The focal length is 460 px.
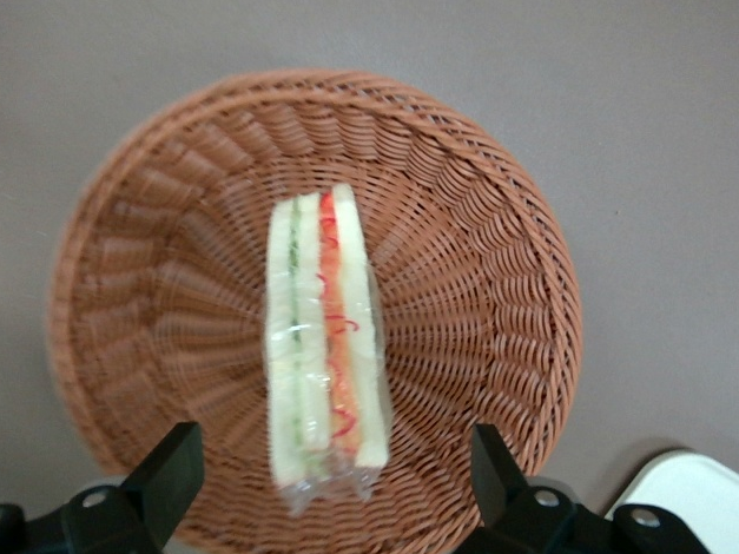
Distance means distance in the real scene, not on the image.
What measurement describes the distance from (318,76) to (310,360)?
13.7cm

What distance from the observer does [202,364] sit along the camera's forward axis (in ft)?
0.98

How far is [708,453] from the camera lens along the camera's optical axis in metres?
0.32

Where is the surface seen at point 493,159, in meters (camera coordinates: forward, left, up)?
(0.230, -0.062, 0.059)

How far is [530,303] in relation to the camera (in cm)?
26.0

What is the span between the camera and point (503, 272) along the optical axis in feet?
0.90

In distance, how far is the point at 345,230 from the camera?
0.23 meters

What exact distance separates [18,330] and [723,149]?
0.47 meters

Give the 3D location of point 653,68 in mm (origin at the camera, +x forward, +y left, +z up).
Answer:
(274, -171, 126)

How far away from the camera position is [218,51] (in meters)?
0.28

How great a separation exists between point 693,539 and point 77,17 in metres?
0.36

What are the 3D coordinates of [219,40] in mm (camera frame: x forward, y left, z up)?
(275, 90, 141)

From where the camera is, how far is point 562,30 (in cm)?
27.2

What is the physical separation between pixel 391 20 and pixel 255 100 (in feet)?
0.34

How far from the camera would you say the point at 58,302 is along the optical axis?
25.0 cm

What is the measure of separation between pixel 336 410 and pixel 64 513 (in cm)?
10.1

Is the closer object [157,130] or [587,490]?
[157,130]

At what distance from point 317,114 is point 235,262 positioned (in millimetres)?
106

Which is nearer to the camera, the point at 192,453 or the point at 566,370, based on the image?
the point at 192,453

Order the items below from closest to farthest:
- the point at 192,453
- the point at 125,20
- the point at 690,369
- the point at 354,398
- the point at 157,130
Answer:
the point at 192,453
the point at 354,398
the point at 157,130
the point at 125,20
the point at 690,369

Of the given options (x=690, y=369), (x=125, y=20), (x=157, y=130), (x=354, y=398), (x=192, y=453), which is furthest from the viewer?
(x=690, y=369)

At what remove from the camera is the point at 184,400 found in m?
0.30

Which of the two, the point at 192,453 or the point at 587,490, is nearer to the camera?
the point at 192,453
